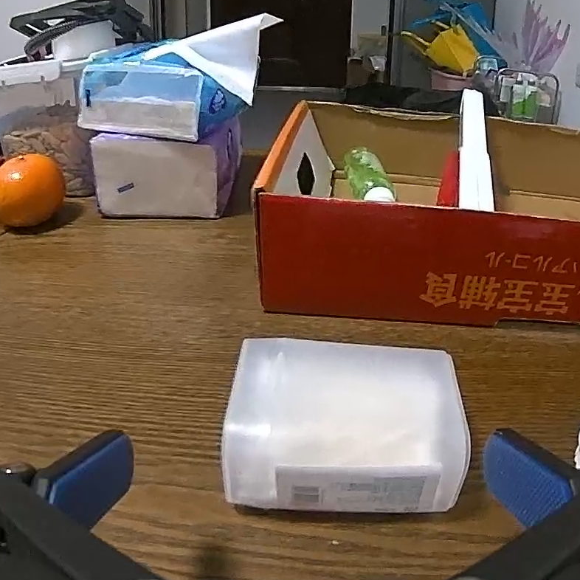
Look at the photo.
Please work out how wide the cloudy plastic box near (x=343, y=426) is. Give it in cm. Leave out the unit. 8.2
